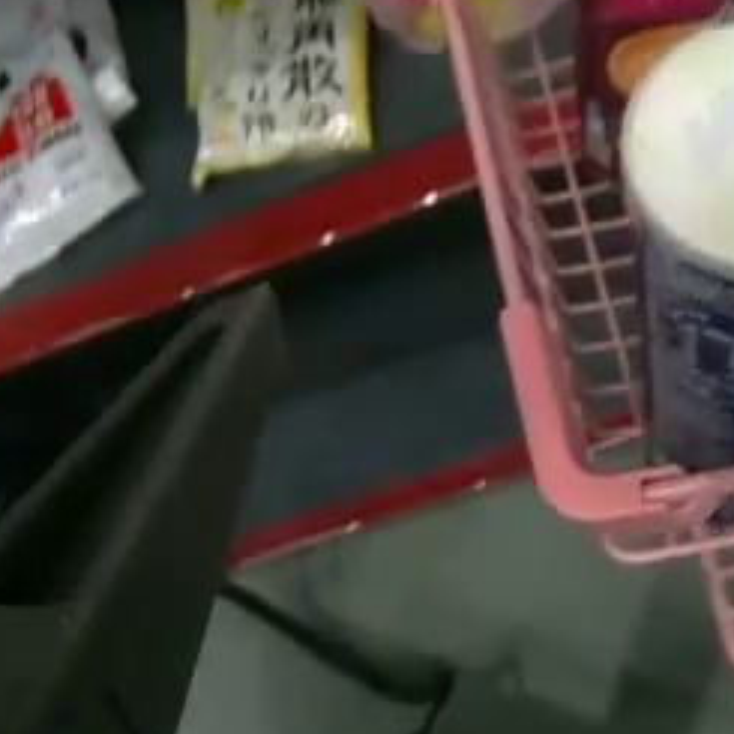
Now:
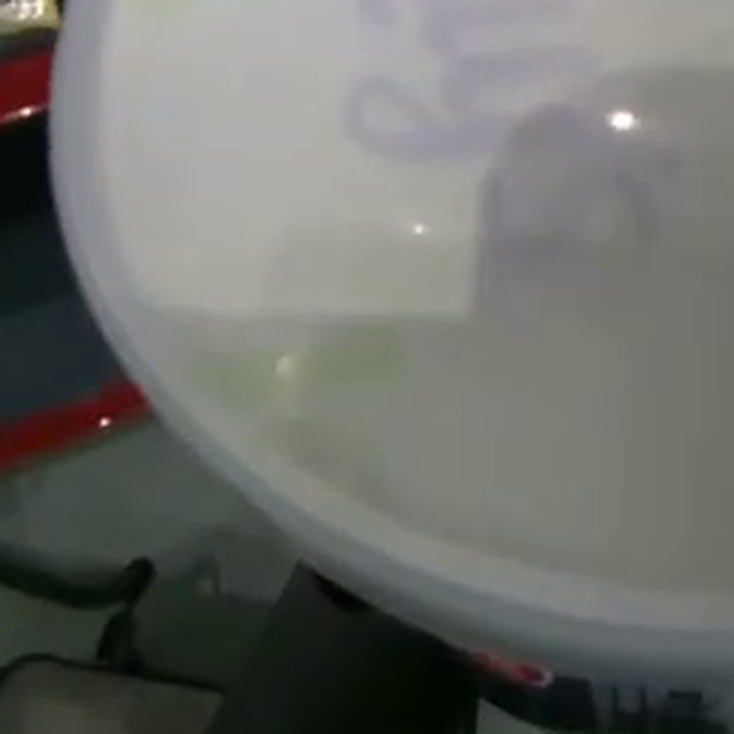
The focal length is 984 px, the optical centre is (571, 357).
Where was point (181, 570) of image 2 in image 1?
[485, 666]
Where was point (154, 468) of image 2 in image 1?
[467, 554]
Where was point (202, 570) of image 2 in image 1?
[505, 666]
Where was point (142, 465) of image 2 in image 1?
[456, 550]
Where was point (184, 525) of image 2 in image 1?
[493, 618]
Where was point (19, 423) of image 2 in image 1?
[344, 505]
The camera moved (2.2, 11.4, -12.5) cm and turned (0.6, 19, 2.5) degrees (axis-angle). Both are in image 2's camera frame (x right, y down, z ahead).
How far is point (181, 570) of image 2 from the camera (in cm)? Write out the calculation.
Same point in image 1: (485, 666)
Lens distortion: small
Corrected for the turn = (485, 666) rotated by (-0.6, -19, -2.5) degrees = (148, 717)
Disparity in y = 717 - 570 = 147 px
Pixels from centre = 717 - 357 = 360 px
Depth = (focal length * move down - pixels from centre * move ahead) / disparity = (984 * 11.4 - 360 * (-12.5)) / 147 = (11217.6 - (-4500)) / 147 = 15717.6 / 147 = 106.9 cm
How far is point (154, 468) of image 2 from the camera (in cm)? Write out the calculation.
Same point in image 1: (467, 554)
Lens distortion: small
Corrected for the turn = (467, 554) rotated by (-0.6, -19, -2.5) degrees = (121, 597)
Disparity in y = 597 - 468 = 129 px
Pixels from centre = 597 - 357 = 240 px
Depth = (focal length * move down - pixels from centre * move ahead) / disparity = (984 * 11.4 - 240 * (-12.5)) / 129 = (11217.6 - (-3000)) / 129 = 14217.6 / 129 = 110.2 cm
